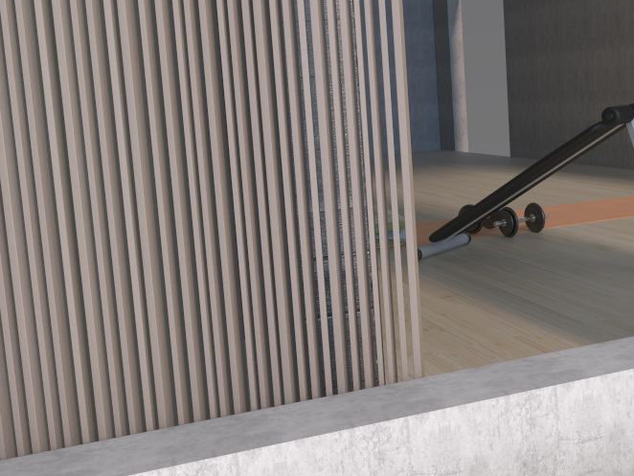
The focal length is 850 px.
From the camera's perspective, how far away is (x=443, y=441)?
1.69 meters

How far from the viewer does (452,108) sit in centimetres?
1089

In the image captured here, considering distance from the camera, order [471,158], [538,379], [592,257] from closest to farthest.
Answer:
[538,379] < [592,257] < [471,158]

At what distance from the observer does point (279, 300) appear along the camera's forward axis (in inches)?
69.5

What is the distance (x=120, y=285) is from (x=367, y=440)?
56cm

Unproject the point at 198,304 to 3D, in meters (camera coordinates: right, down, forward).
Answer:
(-0.24, 0.13, 1.76)

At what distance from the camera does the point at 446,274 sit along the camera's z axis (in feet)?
13.1

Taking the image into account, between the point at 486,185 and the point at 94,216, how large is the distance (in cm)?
586

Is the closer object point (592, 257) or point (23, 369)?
point (23, 369)

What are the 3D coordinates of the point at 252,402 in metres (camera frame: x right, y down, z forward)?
(-0.13, 0.34, 1.78)

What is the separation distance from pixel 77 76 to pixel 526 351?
1.77 metres

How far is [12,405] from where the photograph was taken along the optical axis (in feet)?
5.40

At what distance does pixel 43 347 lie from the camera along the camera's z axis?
5.38 feet

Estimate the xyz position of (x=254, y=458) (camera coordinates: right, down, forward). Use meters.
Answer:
(-0.11, 0.40, 1.57)

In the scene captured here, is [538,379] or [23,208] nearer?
[23,208]

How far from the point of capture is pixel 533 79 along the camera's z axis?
8904 mm

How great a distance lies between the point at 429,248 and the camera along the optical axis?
14.3ft

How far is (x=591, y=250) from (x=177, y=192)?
3.07 metres

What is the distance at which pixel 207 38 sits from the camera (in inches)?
64.7

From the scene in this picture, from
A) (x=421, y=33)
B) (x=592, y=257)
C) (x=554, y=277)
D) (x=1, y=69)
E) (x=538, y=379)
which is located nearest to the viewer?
(x=1, y=69)

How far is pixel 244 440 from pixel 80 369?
342mm

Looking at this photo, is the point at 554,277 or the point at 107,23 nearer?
the point at 107,23

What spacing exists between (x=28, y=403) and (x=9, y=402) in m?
0.04
